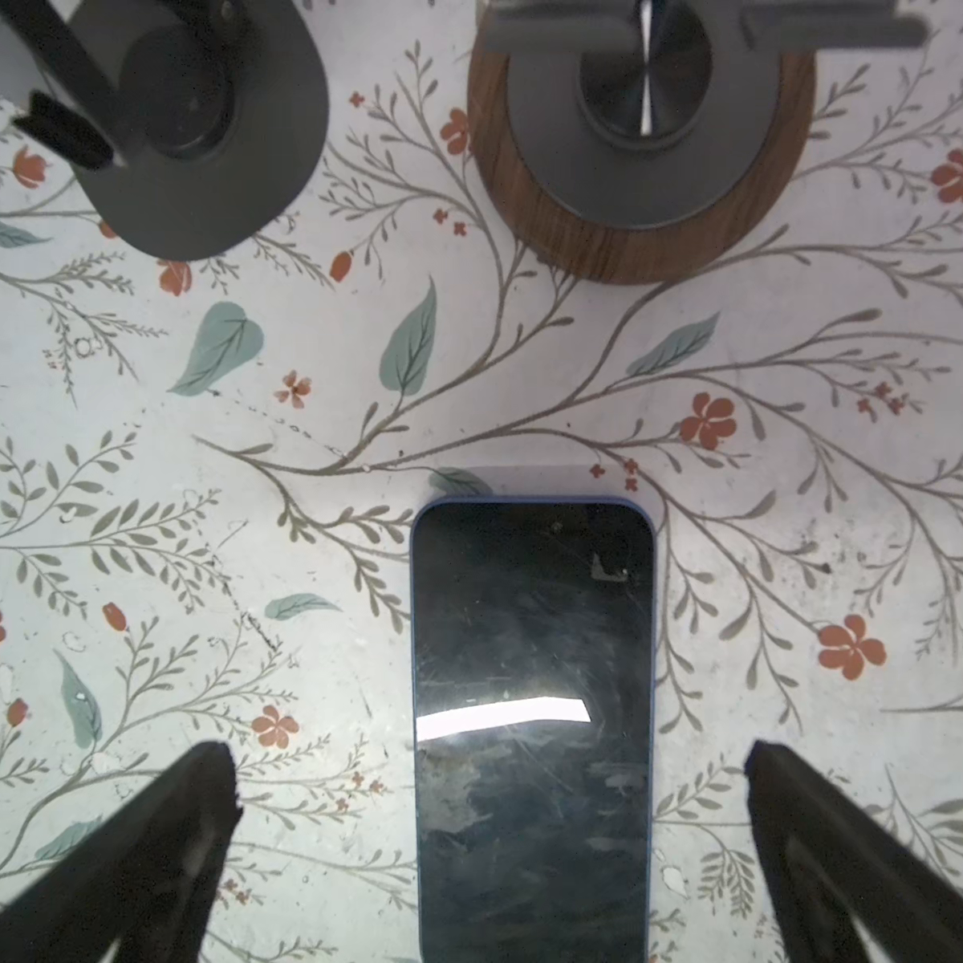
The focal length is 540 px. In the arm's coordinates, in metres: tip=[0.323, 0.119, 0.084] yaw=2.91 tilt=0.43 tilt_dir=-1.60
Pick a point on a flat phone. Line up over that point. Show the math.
Flat phone: at (534, 709)
Where the gripper would land: (514, 646)
Gap right in the image ≈ 0.005 m
Gap up in the image ≈ -0.018 m
Image right, in the arm's axes = (cos(yaw), sin(yaw)) = (cos(2.91), sin(2.91)) = (-0.973, 0.230)
Image up, in the arm's axes = (-sin(yaw), cos(yaw)) = (-0.230, -0.973)
Move = gap right × image right + gap up × image up = 0.005 × (-0.973, 0.230) + (-0.018) × (-0.230, -0.973) = (-0.001, 0.019) m
Goal = tip + move = (0.323, 0.119) + (-0.001, 0.019) = (0.322, 0.138) m
Length of the move = √((-0.001)² + 0.019²) = 0.019 m
Already lined up (within 0.02 m)? 0.019 < 0.02, so yes
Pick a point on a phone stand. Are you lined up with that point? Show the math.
Phone stand: at (642, 141)
Where the gripper would land: (514, 646)
Gap right in the image ≈ 0.034 m
Gap up in the image ≈ 0.131 m
Image right, in the arm's axes = (cos(yaw), sin(yaw)) = (cos(2.91), sin(2.91)) = (-0.973, 0.230)
Image up, in the arm's axes = (-sin(yaw), cos(yaw)) = (-0.230, -0.973)
Move = gap right × image right + gap up × image up = 0.034 × (-0.973, 0.230) + 0.131 × (-0.230, -0.973) = (-0.063, -0.120) m
Goal = tip + move = (0.323, 0.119) + (-0.063, -0.120) = (0.260, -0.001) m
Length of the move = √((-0.063)² + (-0.120)²) = 0.136 m
Lined up (within 0.02 m)? 0.136 ≥ 0.02, so no
